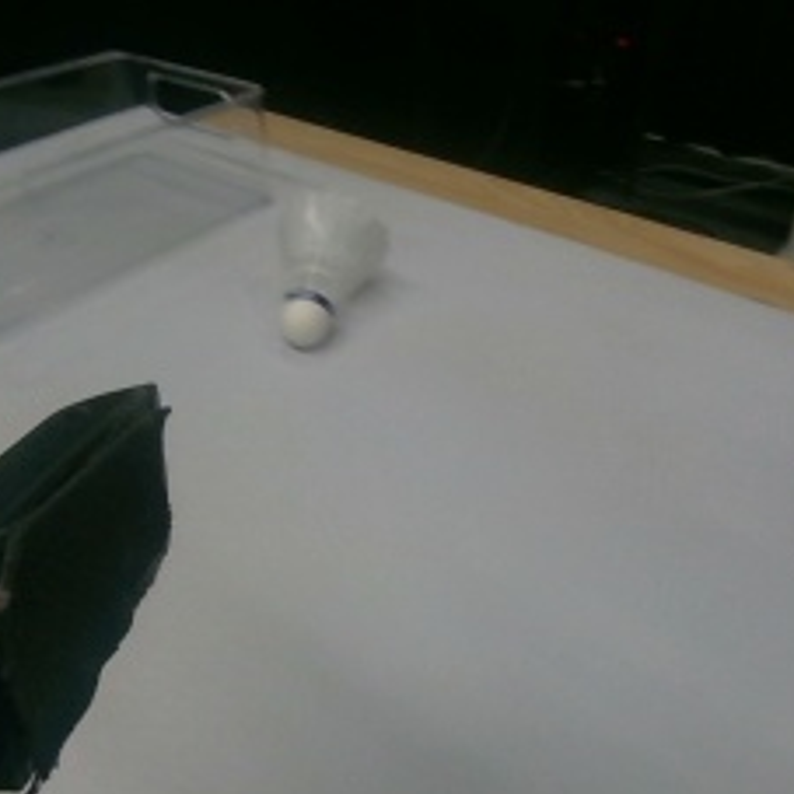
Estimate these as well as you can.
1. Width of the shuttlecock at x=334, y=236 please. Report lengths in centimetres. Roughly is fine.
5
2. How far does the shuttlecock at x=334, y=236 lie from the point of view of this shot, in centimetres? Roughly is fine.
40
